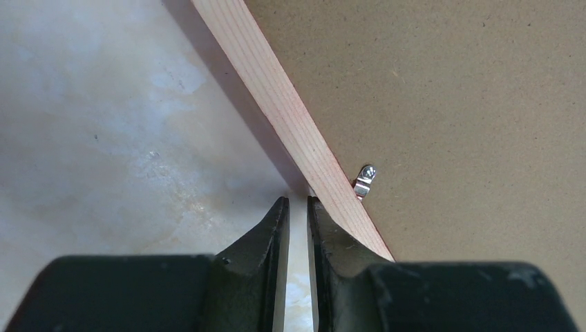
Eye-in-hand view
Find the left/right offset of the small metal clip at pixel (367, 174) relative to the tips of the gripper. Right 34 millimeters
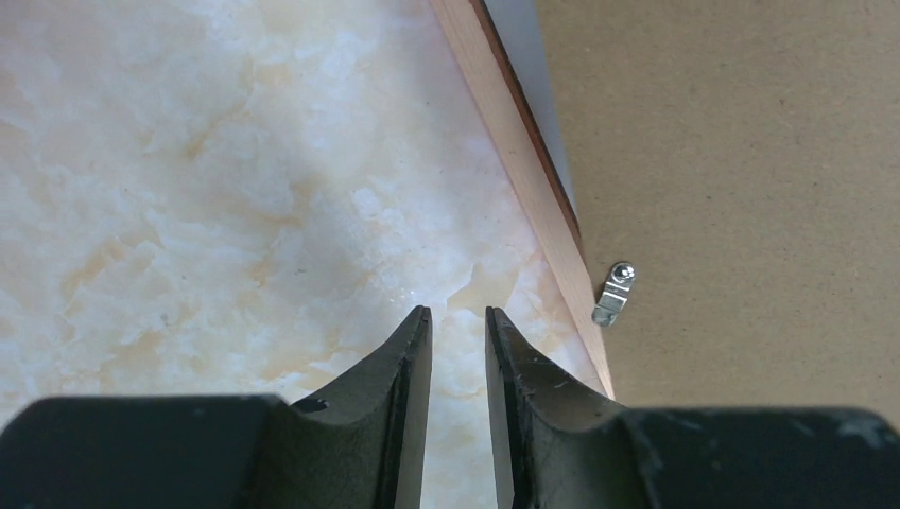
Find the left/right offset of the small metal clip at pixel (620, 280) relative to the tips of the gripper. Right 51 millimeters
